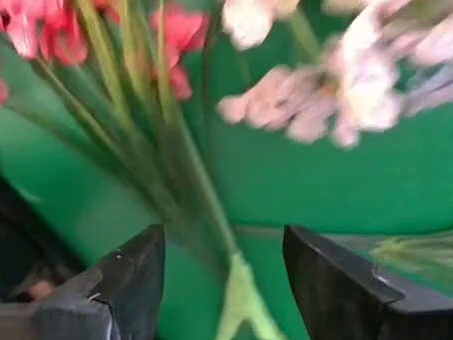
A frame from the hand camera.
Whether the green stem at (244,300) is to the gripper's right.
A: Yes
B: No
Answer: A: Yes
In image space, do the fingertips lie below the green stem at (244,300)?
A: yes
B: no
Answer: B: no
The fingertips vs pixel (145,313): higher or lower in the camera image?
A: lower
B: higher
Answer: B: higher
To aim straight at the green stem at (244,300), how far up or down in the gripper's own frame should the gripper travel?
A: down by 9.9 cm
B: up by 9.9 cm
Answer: A: down by 9.9 cm
